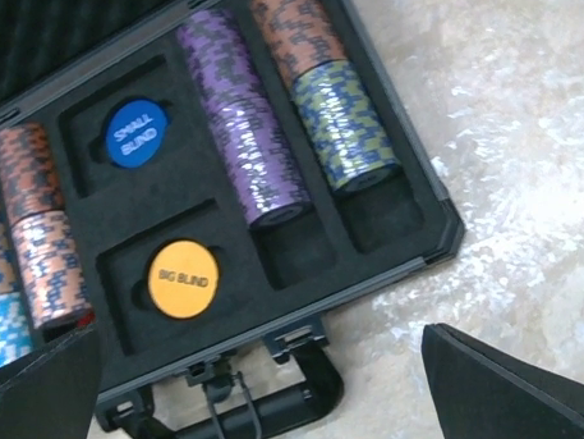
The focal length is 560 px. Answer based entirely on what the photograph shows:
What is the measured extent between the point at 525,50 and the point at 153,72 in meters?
0.239

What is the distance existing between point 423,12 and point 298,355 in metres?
0.233

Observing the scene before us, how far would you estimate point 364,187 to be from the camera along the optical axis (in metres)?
0.317

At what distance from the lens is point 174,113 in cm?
36.9

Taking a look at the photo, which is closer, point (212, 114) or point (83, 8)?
point (212, 114)

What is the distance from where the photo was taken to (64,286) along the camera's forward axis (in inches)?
13.40

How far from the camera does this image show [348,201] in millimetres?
324

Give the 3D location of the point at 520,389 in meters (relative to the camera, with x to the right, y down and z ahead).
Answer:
(0.038, 0.028, 0.094)

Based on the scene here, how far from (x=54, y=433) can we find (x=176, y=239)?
0.244m

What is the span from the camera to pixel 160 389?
379 millimetres

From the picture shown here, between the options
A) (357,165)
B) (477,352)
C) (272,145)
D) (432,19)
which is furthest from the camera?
(432,19)

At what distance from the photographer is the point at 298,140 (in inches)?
12.54

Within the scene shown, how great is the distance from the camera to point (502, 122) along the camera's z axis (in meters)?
0.339

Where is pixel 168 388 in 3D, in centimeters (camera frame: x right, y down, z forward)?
(-8.5, 11.4, 37.8)

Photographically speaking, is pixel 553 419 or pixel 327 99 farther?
pixel 327 99

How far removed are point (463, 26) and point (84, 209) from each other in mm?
271

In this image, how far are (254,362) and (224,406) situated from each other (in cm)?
3.6

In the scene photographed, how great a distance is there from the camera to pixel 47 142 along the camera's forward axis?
1.231ft

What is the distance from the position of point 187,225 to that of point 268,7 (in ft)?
0.464

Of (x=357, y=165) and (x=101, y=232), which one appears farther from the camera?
(x=101, y=232)

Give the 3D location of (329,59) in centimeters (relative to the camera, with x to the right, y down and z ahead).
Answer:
(2.0, -8.9, 30.7)

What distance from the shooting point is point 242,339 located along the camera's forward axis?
1.032 feet

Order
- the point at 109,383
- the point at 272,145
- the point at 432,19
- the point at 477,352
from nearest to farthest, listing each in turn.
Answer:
the point at 477,352 → the point at 272,145 → the point at 109,383 → the point at 432,19
